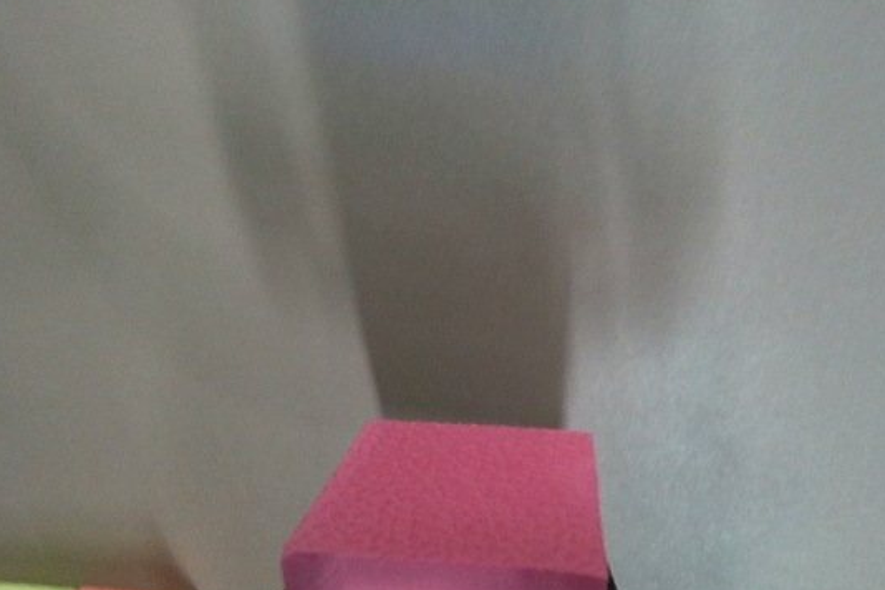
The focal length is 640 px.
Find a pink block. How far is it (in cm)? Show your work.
Location: (446, 560)
Edge pixels: (285, 581), (605, 581)
Span in the image = 605 − 285 = 320 px
Actual span ≈ 5.8 cm
Distance from the camera = focal length × actual span / span in the image = 640 × 5.8 / 320 = 11.6 cm
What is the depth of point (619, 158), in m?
0.185
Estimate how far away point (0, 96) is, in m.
0.207
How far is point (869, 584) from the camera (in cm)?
22.0
